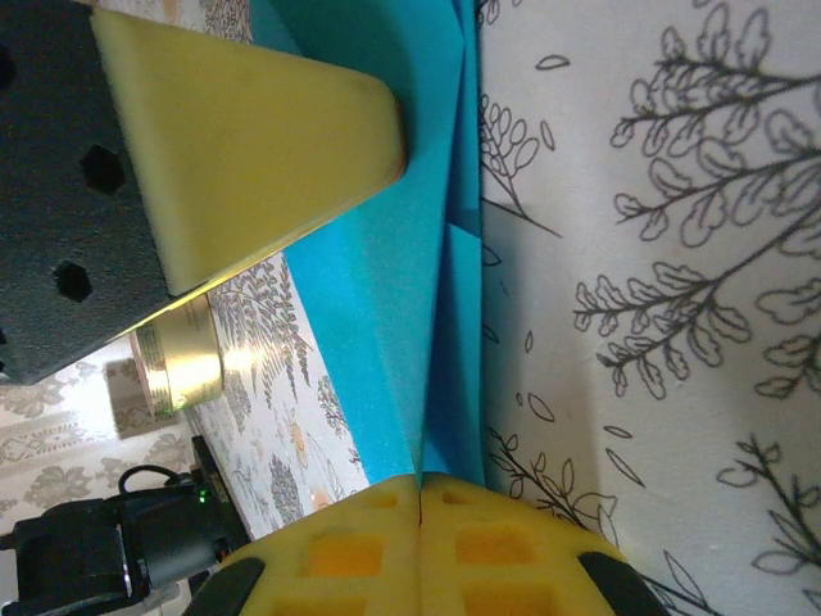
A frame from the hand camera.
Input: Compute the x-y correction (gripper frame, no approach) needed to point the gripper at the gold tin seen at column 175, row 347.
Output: 13.6 cm left / 6.8 cm down
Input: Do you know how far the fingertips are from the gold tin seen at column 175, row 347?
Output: 23.4 cm
